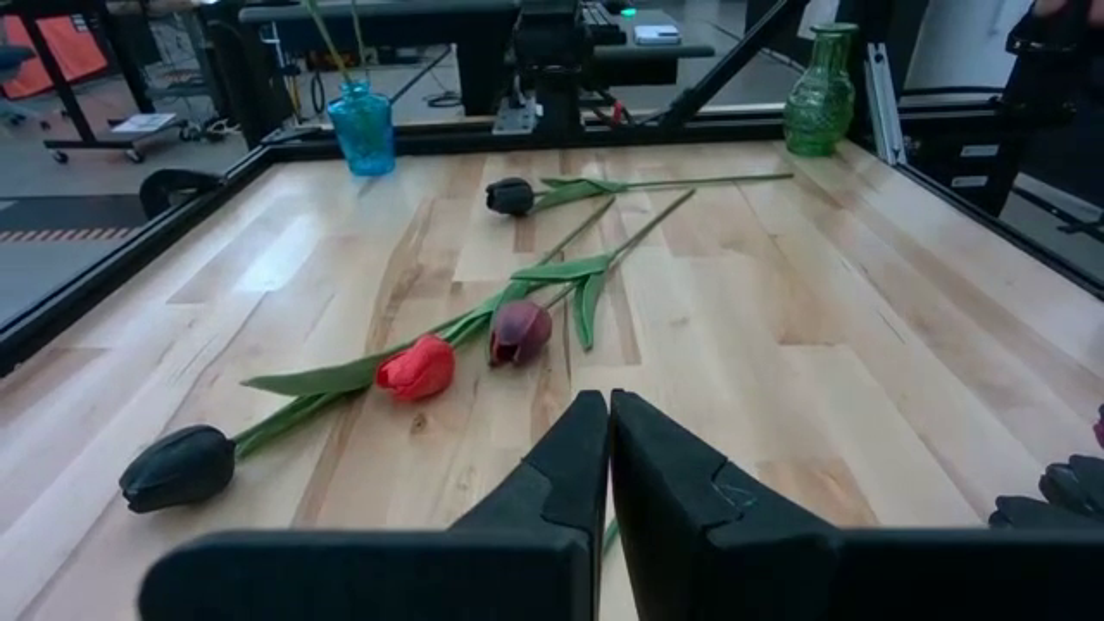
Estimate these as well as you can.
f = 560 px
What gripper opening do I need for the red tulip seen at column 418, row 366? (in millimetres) 31
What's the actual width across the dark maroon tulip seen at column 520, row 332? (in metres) 0.038
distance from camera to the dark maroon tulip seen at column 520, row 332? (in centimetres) 34.0
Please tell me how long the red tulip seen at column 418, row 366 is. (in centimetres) 4.4
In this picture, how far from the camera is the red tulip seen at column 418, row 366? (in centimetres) 31.3
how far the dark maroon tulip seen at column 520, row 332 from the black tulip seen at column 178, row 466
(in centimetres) 18.3
